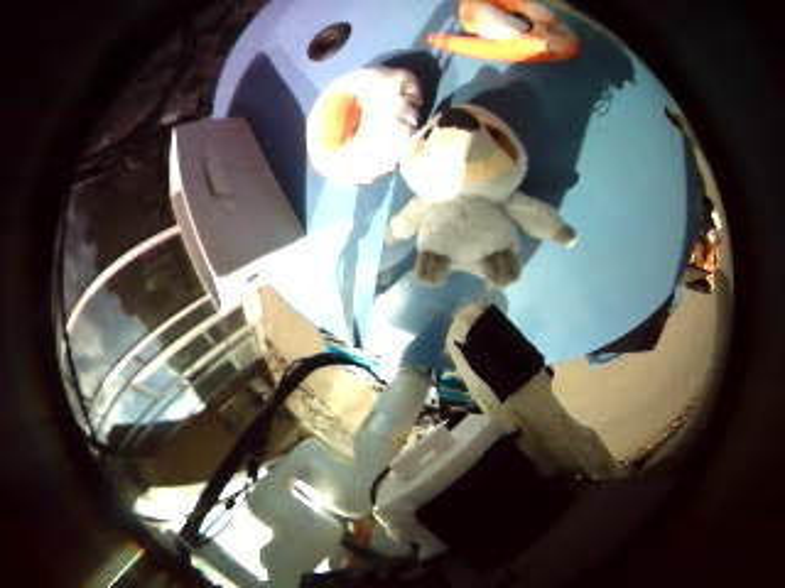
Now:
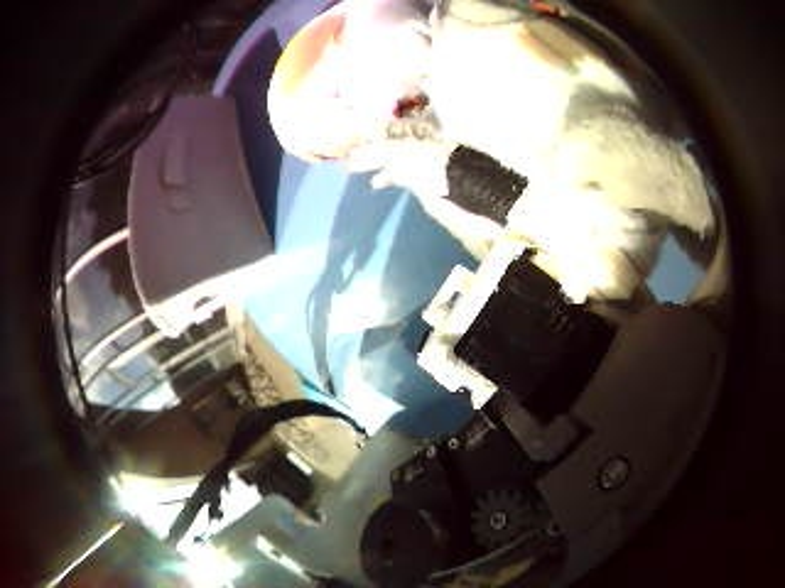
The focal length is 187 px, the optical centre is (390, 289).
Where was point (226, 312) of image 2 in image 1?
[244, 311]
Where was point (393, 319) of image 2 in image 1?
[397, 264]
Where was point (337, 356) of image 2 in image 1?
[361, 307]
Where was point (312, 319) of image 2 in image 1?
[342, 281]
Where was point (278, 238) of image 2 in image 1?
[308, 225]
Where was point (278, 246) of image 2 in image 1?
[309, 230]
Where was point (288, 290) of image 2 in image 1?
[320, 261]
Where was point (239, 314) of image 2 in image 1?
[257, 312]
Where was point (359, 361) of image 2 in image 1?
[377, 304]
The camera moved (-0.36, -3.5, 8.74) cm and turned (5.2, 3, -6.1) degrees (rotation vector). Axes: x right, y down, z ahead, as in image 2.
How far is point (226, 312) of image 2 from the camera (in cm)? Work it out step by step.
In image 1: (244, 311)
Lens distortion: too large to triangulate
Depth by eye ≈ 220.9 cm
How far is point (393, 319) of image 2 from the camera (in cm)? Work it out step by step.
In image 1: (397, 264)
Lens distortion: small
Corrected for the turn = (397, 264) rotated by (-5.2, -3, 6.1) degrees = (389, 281)
Parallax in y = 281 − 319 = -38 px
Pixels from centre = 281 − 289 = -8 px
Depth = (focal length × move down − pixels from centre × move ahead) / parallax = (187 × (-3.5) − (-8) × 8.74) / (-38) = (-654.5 − (-69.92)) / (-38) = -584.58 / (-38) = 15.4 cm
